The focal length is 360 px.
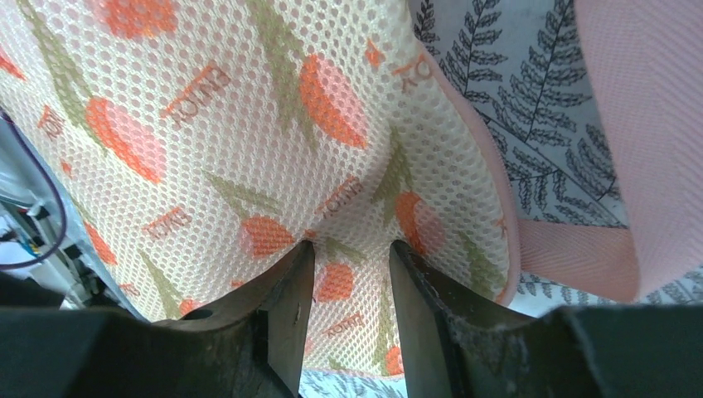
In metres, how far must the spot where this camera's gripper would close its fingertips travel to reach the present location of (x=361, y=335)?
0.04

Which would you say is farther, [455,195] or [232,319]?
[455,195]

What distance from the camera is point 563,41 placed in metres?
0.08

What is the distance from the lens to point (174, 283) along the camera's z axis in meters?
0.16

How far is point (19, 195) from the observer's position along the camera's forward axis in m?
0.65

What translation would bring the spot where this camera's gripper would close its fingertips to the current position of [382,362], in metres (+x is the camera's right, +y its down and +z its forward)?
(0.013, 0.054, 0.013)

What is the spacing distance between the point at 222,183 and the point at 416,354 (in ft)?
0.29

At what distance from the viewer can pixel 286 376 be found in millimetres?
93

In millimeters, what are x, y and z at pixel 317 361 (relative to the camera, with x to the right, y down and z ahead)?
(-19, 77, 175)

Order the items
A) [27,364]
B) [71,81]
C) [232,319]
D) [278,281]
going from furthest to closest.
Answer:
1. [71,81]
2. [278,281]
3. [232,319]
4. [27,364]

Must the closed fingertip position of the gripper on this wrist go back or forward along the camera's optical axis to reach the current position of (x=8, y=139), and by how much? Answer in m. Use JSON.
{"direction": "forward", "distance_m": 0.419}

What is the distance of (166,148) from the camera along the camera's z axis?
12.8cm

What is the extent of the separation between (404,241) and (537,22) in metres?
0.08

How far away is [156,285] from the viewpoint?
0.16 m

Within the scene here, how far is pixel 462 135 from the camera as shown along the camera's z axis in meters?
0.10

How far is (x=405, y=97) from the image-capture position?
99 mm

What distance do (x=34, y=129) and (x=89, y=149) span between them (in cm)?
2.2

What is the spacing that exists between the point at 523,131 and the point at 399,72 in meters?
0.04

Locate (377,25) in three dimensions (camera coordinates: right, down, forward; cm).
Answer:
(0.6, -4.6, 9.3)

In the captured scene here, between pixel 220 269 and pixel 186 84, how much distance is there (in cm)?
7.4

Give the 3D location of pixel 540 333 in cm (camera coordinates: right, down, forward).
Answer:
(1.9, 1.4, 3.7)

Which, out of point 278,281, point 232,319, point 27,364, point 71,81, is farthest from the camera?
point 71,81

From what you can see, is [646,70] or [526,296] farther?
[526,296]

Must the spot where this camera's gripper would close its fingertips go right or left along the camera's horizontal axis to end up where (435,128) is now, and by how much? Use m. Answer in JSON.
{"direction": "right", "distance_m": 0.023}

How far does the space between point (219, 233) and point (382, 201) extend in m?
0.07

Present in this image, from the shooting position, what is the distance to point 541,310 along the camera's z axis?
12.5 cm

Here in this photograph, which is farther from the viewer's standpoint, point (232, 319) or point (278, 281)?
point (278, 281)
